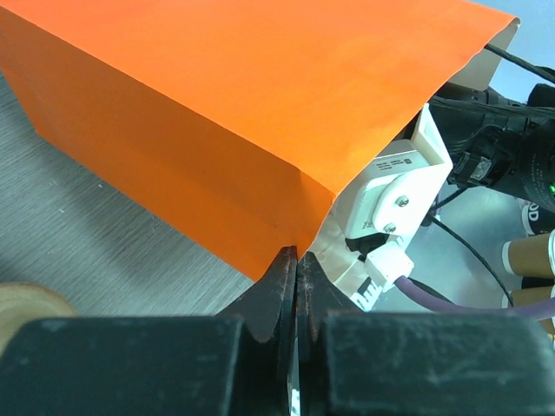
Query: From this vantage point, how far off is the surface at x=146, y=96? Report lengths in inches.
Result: 5.9
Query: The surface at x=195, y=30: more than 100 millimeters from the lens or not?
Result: Yes
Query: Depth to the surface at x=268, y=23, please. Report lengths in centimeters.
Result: 16.8
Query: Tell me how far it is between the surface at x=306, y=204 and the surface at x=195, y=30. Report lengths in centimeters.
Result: 9.5
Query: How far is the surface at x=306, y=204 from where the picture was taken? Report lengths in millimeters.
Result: 128
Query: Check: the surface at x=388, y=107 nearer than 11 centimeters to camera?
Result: No
